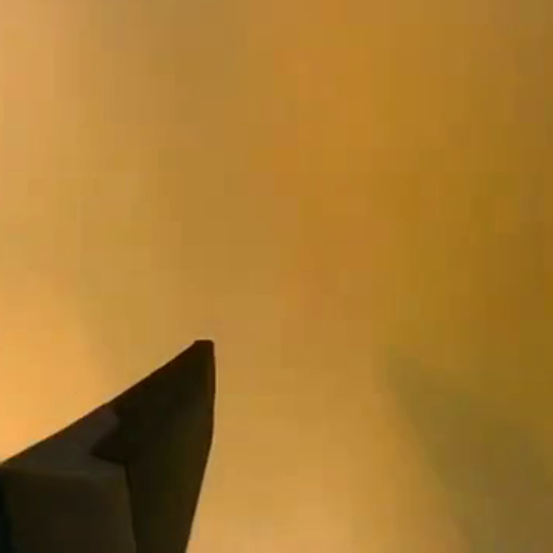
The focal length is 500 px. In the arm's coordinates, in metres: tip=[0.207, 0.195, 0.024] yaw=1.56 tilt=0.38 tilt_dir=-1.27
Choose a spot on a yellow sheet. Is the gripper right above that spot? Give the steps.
Yellow sheet: at (340, 185)
Going straight down, the gripper lands at: (352, 302)
Error right in the image ≈ -0.005 m
Error up in the image ≈ 0.031 m
Image right, in the arm's axes = (cos(yaw), sin(yaw)) = (cos(1.56), sin(1.56)) = (0.011, 1.000)
Image up, in the arm's axes = (-sin(yaw), cos(yaw)) = (-1.000, 0.011)
Move = error right × image right + error up × image up = -0.005 × (0.011, 1.000) + 0.031 × (-1.000, 0.011) = (-0.031, -0.005) m
New position = tip + move = (0.207, 0.195) + (-0.031, -0.005) = (0.176, 0.190) m
Length of the move = √((-0.031)² + (-0.005)²) = 0.031 m
Lined up (within 0.02 m)? 0.031 ≥ 0.02, so no
